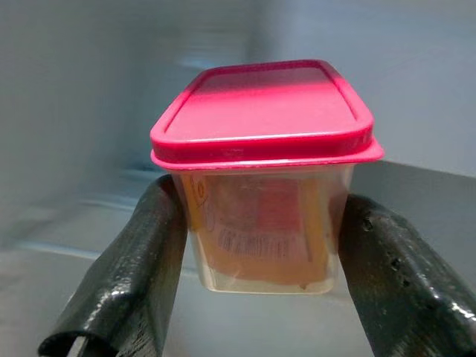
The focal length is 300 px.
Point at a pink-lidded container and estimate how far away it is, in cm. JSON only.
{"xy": [260, 143], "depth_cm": 7.3}
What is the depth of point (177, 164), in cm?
7.7
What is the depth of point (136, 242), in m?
0.064
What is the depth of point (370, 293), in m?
0.073
